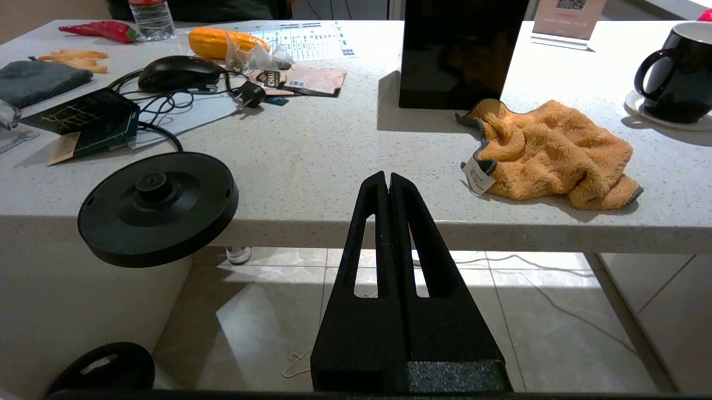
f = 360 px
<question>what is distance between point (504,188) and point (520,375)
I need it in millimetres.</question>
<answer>around 928 millimeters</answer>
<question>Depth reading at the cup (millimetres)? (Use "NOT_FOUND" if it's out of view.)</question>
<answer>around 432 millimeters</answer>
